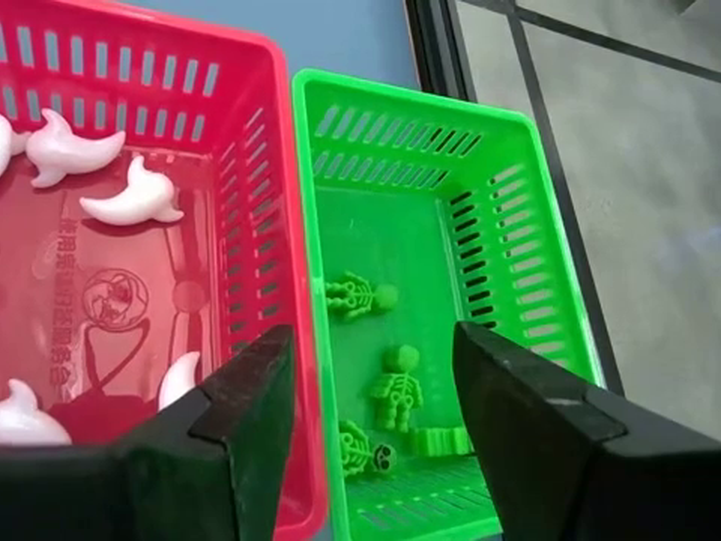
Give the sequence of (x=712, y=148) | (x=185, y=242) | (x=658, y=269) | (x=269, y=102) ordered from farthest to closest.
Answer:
(x=712, y=148)
(x=658, y=269)
(x=185, y=242)
(x=269, y=102)

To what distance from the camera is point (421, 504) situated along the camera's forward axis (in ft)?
0.514

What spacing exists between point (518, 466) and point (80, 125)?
0.575 ft

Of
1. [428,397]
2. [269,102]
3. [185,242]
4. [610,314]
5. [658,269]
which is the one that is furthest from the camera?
[658,269]

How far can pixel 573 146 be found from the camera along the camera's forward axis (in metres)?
1.628

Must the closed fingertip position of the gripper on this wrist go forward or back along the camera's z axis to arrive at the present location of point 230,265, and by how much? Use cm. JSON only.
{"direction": "forward", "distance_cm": 6.6}

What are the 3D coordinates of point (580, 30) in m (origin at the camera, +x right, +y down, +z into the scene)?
(0.819, -0.897, 1.886)

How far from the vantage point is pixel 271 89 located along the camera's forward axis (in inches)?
6.23

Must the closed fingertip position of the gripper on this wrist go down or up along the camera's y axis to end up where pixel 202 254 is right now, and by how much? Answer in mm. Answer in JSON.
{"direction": "up", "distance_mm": 25}

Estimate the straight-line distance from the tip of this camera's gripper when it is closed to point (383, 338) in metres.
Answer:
0.097

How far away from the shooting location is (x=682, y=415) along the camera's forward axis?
1.440 metres

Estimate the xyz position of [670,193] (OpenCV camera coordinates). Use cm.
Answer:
(108.5, -27.2, 179.4)

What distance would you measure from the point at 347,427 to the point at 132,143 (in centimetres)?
13.4

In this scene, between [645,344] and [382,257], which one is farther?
[645,344]

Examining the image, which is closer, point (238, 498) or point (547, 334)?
point (238, 498)

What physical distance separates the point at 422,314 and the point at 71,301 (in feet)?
0.457

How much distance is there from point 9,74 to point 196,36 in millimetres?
61

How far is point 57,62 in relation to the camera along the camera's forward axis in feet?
0.491

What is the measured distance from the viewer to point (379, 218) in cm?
22.4

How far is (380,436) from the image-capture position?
19.0 centimetres

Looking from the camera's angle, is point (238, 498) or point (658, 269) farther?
point (658, 269)

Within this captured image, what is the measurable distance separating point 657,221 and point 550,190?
69.09 inches

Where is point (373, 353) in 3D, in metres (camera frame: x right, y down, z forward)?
(0.005, 0.034, 0.201)

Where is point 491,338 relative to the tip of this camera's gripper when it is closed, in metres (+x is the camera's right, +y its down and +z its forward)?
(0.023, -0.006, -0.014)

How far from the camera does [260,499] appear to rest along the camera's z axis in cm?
7.7

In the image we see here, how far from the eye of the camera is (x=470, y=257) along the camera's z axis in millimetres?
230
